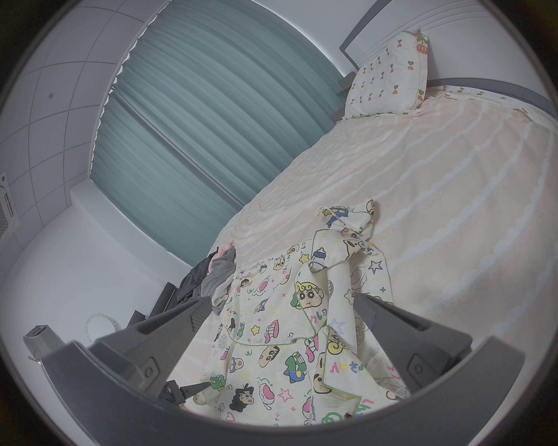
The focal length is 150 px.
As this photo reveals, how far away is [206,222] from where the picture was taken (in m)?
1.926

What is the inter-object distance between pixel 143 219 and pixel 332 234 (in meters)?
2.771

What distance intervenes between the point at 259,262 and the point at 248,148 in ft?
4.254

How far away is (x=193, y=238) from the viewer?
6.851 ft

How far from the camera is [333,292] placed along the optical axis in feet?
0.624

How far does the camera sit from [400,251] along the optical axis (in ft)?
0.622

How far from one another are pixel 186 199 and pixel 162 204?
432 mm

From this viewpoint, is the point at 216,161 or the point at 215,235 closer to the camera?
the point at 216,161

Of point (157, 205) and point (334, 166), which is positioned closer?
point (334, 166)

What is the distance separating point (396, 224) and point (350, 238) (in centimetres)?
9.2

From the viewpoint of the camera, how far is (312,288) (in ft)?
0.646

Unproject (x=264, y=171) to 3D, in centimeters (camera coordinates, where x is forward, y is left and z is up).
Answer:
(153.0, 15.3, 54.1)

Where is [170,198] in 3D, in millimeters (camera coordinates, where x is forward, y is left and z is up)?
(1717, 1434, 325)

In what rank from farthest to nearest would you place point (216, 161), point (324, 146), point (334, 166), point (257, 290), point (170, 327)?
point (216, 161) > point (324, 146) > point (334, 166) > point (257, 290) > point (170, 327)

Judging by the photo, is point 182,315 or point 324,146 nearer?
point 182,315

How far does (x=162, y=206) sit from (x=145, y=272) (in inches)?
46.65

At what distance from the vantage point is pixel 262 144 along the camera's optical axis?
4.516 feet

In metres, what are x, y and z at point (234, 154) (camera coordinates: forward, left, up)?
(1.430, 0.448, 0.711)

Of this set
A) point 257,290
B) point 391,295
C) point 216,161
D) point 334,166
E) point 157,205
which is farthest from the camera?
point 157,205

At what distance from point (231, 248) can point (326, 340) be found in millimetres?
672

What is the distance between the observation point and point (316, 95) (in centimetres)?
112.4

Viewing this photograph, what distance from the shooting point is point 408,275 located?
0.160 meters

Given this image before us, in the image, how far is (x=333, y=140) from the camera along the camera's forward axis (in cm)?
76.6
